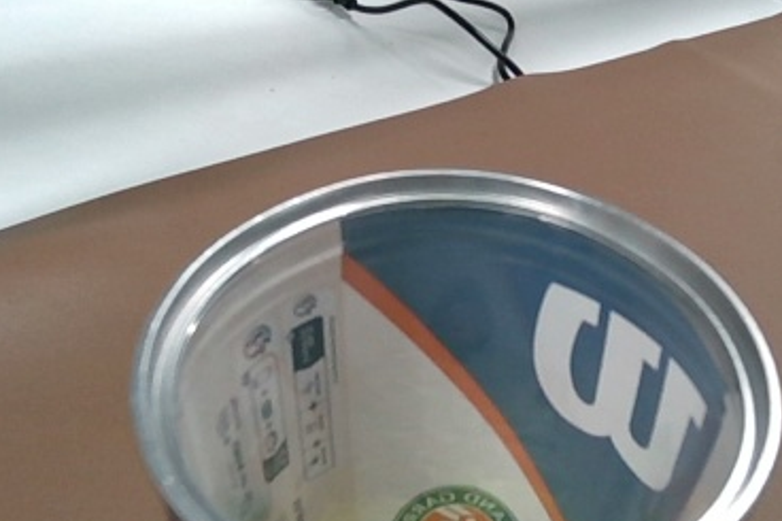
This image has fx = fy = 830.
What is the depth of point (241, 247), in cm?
12.8
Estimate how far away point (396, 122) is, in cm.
55.4
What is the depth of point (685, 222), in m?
0.50
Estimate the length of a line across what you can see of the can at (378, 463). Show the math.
Actual span ~ 7.6 cm
Edge pixels: (147, 463), (772, 463)
Span in the image = 772 - 147 = 625 px
